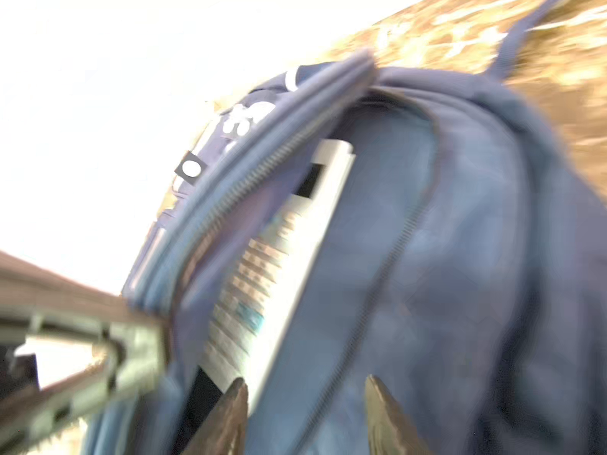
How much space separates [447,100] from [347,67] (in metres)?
0.083

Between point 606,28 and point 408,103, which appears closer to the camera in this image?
point 408,103

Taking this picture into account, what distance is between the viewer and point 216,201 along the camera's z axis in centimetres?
9.3

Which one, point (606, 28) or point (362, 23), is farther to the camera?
point (362, 23)

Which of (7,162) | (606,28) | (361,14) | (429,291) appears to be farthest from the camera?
(7,162)

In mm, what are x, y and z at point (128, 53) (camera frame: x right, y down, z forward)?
(-402, -374, 591)

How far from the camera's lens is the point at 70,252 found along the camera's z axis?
54.6 centimetres

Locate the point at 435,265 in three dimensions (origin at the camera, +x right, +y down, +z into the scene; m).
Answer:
(0.062, 0.017, 0.122)

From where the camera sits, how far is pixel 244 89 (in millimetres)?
570

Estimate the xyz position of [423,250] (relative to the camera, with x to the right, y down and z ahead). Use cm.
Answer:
(5.8, 1.0, 12.5)

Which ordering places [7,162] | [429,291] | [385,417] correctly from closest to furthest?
[385,417] < [429,291] < [7,162]

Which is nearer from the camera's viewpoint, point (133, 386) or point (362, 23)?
point (133, 386)

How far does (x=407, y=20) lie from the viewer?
32.5cm

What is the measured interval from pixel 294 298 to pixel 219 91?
0.661 m

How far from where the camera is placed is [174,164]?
68.9cm

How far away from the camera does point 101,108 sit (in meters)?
0.567

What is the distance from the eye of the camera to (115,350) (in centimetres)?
7.4

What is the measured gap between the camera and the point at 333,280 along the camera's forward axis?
5.68 inches

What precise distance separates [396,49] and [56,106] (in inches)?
25.18

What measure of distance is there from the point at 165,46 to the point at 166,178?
28.4 centimetres

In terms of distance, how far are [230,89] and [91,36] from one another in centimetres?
29.0

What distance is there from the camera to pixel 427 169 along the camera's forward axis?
13.8 centimetres
